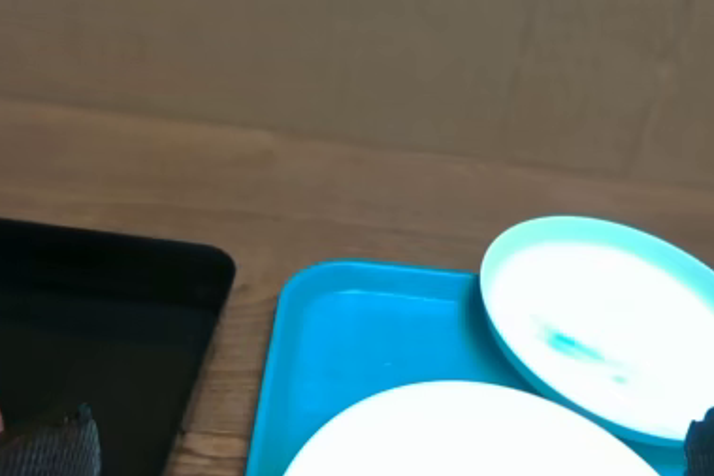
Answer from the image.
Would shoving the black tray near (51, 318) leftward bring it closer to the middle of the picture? no
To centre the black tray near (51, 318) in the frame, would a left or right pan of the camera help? left
